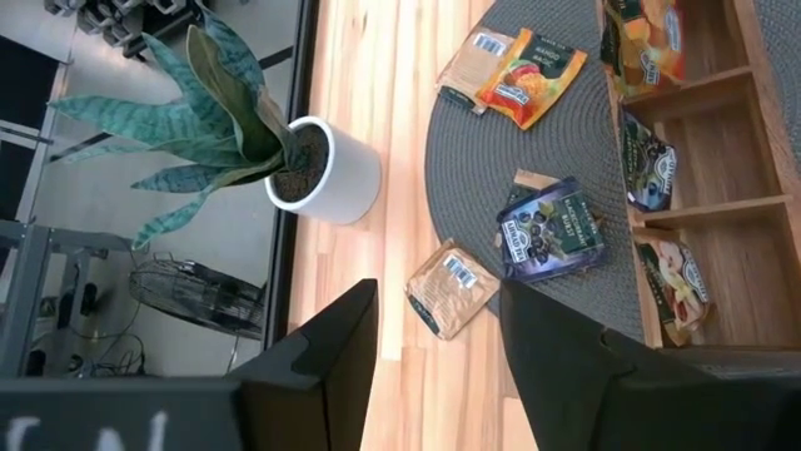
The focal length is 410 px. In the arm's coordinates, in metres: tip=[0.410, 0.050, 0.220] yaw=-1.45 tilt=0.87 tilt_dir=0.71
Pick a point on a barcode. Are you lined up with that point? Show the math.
Barcode: at (466, 277)
Going straight down, the gripper lands at: (593, 343)
Error right in the image ≈ -0.089 m
Error up in the image ≈ 0.057 m
Image right, in the arm's axes = (cos(yaw), sin(yaw)) = (cos(-1.45), sin(-1.45)) = (0.121, -0.993)
Image up, in the arm's axes = (-sin(yaw), cos(yaw)) = (0.993, 0.121)
Move = error right × image right + error up × image up = -0.089 × (0.121, -0.993) + 0.057 × (0.993, 0.121) = (0.046, 0.095) m
New position = tip + move = (0.410, 0.050) + (0.046, 0.095) = (0.456, 0.145) m
Length of the move = √(0.046² + 0.095²) = 0.106 m
Lined up (within 0.02 m)? 0.106 ≥ 0.02, so no
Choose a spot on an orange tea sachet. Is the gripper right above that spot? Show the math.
Orange tea sachet: at (530, 82)
Going straight down, the gripper lands at: (593, 343)
Error right in the image ≈ -0.014 m
Error up in the image ≈ 0.213 m
Image right, in the arm's axes = (cos(yaw), sin(yaw)) = (cos(-1.45), sin(-1.45)) = (0.121, -0.993)
Image up, in the arm's axes = (-sin(yaw), cos(yaw)) = (0.993, 0.121)
Move = error right × image right + error up × image up = -0.014 × (0.121, -0.993) + 0.213 × (0.993, 0.121) = (0.210, 0.040) m
New position = tip + move = (0.410, 0.050) + (0.210, 0.040) = (0.620, 0.090) m
Length of the move = √(0.210² + 0.040²) = 0.214 m
Lined up (within 0.02 m)? 0.214 ≥ 0.02, so no
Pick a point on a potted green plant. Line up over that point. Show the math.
Potted green plant: at (223, 129)
Going straight down, the gripper lands at: (593, 343)
Error right in the image ≈ -0.215 m
Error up in the image ≈ 0.161 m
Image right, in the arm's axes = (cos(yaw), sin(yaw)) = (cos(-1.45), sin(-1.45)) = (0.121, -0.993)
Image up, in the arm's axes = (-sin(yaw), cos(yaw)) = (0.993, 0.121)
Move = error right × image right + error up × image up = -0.215 × (0.121, -0.993) + 0.161 × (0.993, 0.121) = (0.134, 0.233) m
New position = tip + move = (0.410, 0.050) + (0.134, 0.233) = (0.544, 0.283) m
Length of the move = √(0.134² + 0.233²) = 0.269 m
Lined up already (within 0.02 m)? 0.269 ≥ 0.02, so no
